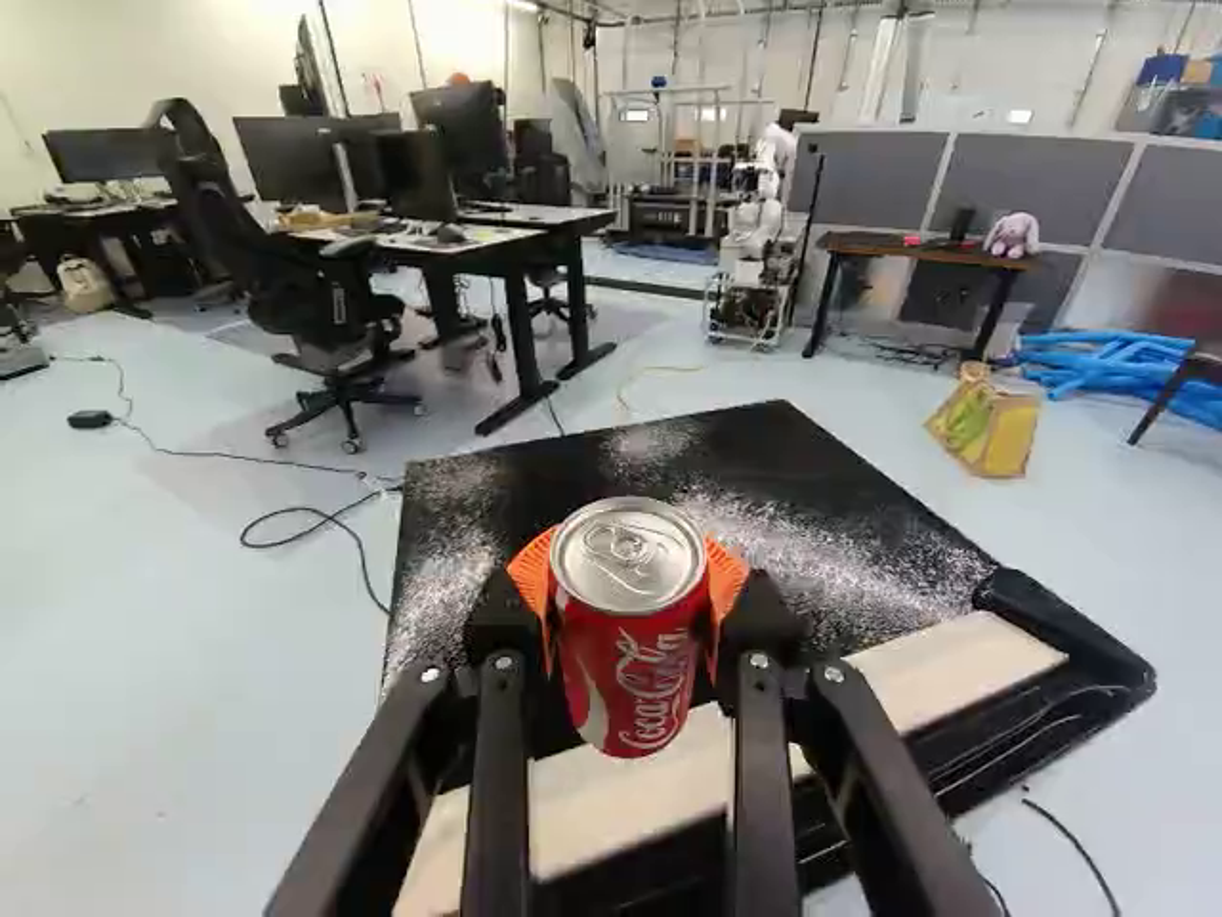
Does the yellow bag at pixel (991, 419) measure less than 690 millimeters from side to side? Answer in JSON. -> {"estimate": true}
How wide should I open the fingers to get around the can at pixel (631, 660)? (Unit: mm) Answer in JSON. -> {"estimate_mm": 44}
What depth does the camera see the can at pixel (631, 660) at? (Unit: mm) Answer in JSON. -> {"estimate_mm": 156}
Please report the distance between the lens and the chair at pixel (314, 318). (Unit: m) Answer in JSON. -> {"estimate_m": 1.676}
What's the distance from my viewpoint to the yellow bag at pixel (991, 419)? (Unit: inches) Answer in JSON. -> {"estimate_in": 70.8}
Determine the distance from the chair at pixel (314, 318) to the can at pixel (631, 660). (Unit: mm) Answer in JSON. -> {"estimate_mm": 2027}
